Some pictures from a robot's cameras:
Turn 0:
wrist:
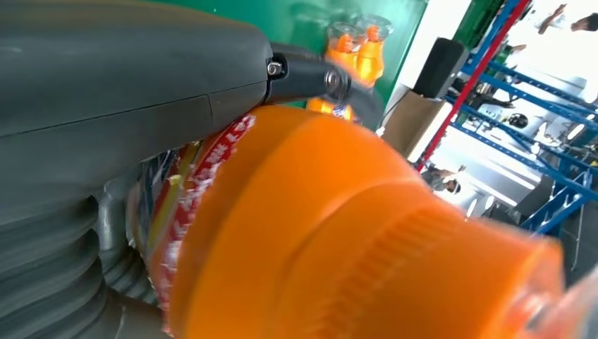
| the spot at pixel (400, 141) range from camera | 1.071 m |
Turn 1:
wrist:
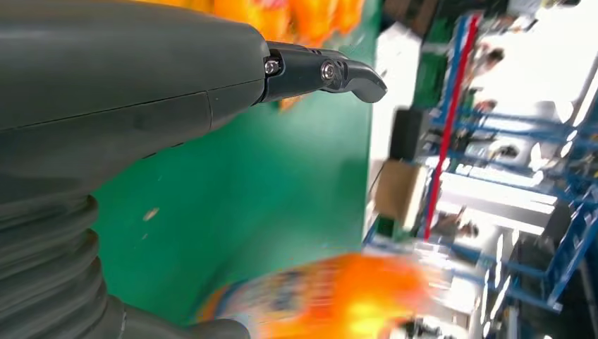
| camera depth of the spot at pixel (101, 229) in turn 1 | 0.281 m |
